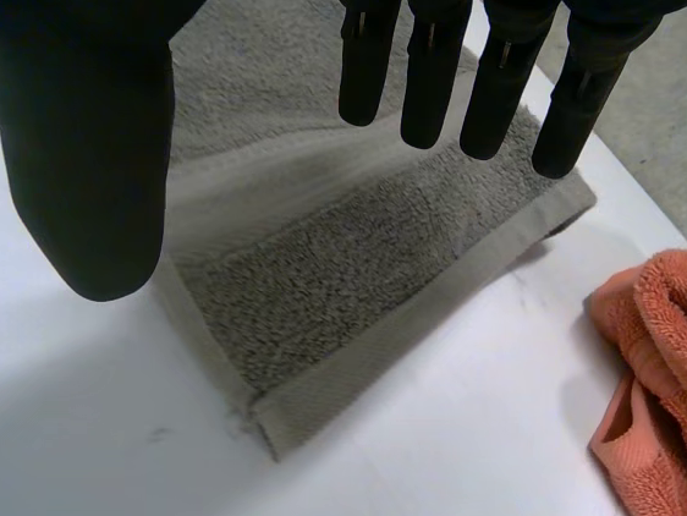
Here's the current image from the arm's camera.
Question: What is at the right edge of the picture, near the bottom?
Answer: It is a folded orange towel.

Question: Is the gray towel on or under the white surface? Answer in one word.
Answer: On

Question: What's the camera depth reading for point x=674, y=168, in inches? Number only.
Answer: 20.9

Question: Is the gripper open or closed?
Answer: The gripper is open.

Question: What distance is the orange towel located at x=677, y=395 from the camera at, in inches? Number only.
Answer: 8.8

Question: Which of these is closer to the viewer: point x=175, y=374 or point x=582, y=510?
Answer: point x=175, y=374

